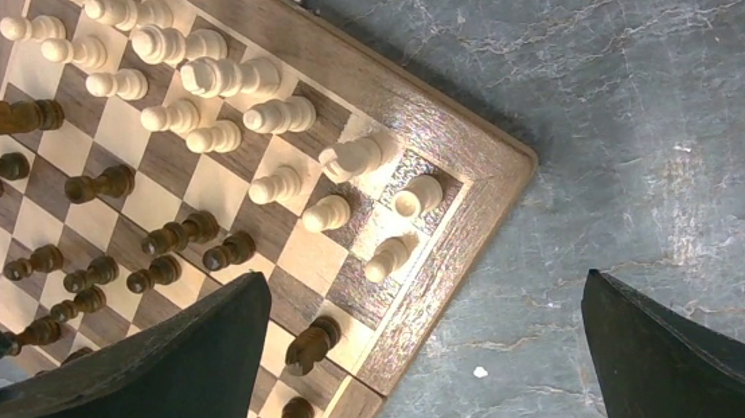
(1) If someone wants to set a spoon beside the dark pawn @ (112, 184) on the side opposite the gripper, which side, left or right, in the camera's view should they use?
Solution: Left.
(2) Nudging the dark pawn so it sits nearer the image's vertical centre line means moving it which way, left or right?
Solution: Right.
